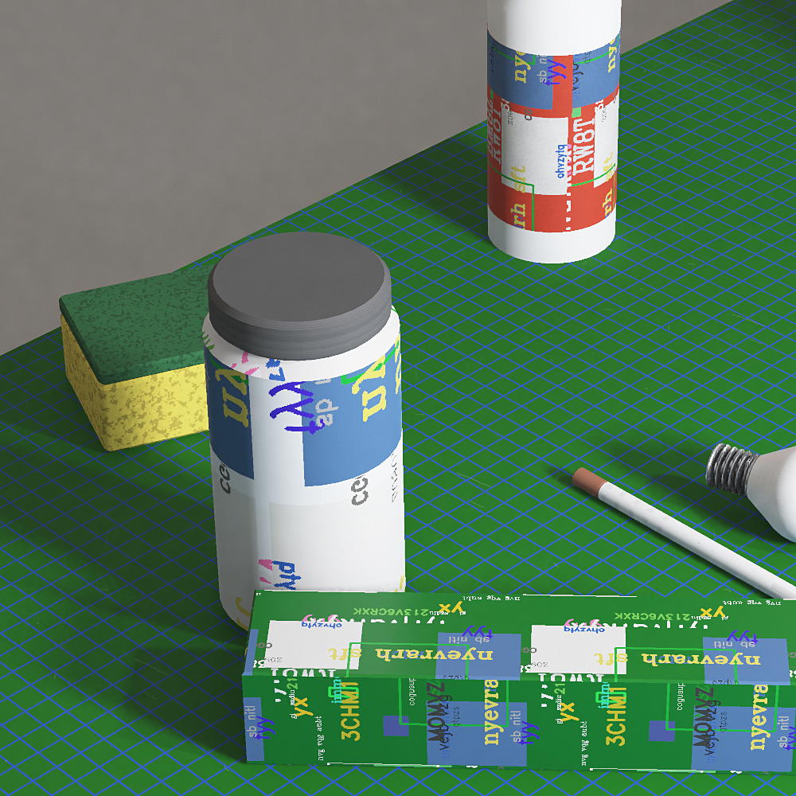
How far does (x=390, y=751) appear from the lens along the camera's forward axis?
0.977 meters

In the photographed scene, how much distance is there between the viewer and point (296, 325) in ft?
3.141

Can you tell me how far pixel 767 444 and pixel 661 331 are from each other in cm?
8.7

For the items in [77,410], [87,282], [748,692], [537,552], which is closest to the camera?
[748,692]

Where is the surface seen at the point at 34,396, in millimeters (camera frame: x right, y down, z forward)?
(-143, -1, 1168)

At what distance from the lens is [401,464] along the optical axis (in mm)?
1018

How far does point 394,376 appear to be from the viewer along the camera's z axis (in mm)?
990

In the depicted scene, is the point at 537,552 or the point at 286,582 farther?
the point at 537,552

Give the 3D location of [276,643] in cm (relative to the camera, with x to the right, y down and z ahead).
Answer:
(-4.0, 8.0, 97.4)

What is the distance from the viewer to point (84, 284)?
8.774 ft

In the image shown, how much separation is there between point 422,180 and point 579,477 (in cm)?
24.1

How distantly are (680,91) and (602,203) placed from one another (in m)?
0.148

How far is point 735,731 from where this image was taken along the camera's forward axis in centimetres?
96.5

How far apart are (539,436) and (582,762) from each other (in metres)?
0.194

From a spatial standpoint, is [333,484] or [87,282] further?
[87,282]

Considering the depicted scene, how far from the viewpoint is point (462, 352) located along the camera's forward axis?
1.189 m

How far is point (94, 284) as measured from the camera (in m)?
2.674
